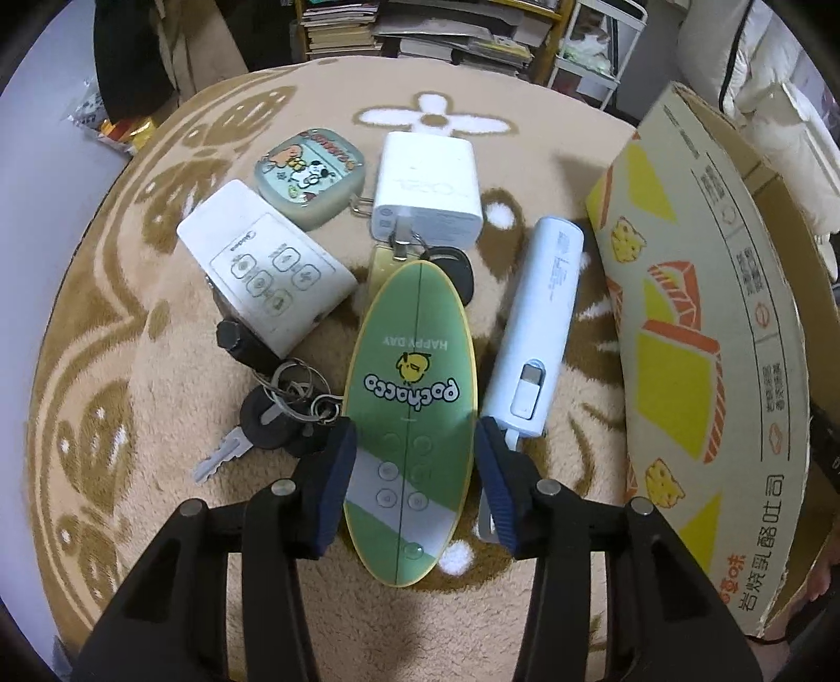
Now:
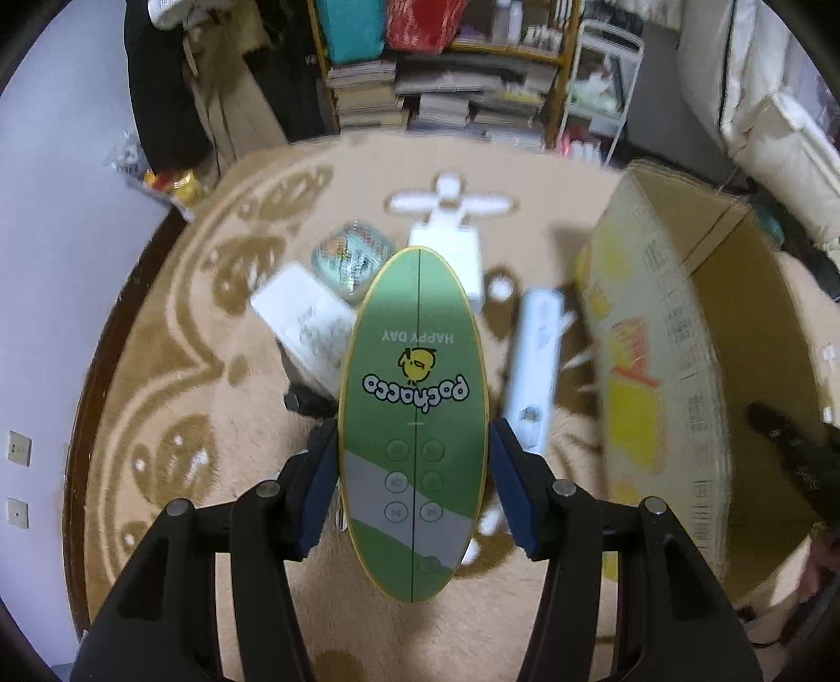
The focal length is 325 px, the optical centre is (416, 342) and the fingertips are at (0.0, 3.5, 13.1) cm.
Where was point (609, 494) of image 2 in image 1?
[634, 482]
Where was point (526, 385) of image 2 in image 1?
[531, 335]
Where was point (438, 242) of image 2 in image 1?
[420, 150]
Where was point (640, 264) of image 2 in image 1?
[690, 193]
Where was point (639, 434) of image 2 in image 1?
[684, 409]
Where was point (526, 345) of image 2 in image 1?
[535, 282]
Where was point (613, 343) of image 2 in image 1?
[649, 291]
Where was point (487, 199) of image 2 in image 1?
[479, 121]
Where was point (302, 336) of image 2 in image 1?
[233, 267]
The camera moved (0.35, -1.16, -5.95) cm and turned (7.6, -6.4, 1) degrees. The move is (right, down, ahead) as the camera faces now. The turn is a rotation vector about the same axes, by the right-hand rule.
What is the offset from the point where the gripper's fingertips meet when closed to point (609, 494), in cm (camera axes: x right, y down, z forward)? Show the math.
In image 1: (634, 482)
Lens distortion: too large to triangulate
Depth by eye: about 16.8 cm
Right of the camera: about 12.7 cm
Down from the camera: about 10.0 cm
From the fingertips = (right, down, depth) - fingertips = (12.7, 10.0, 16.8) - (0.0, 3.5, 13.1) = (12.7, 6.5, 3.7) cm
Would the fingertips close on that exact spot? no
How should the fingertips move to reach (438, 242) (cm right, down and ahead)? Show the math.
In image 1: (420, 150)
Lens distortion: too large to triangulate
Depth by eye: about 22.2 cm
Right of the camera: about 1.6 cm
Down from the camera: about -7.1 cm
From the fingertips = (right, down, depth) - fingertips = (1.6, -7.1, 22.2) - (0.0, 3.5, 13.1) = (1.6, -10.6, 9.1) cm
Would the fingertips close on that exact spot? no
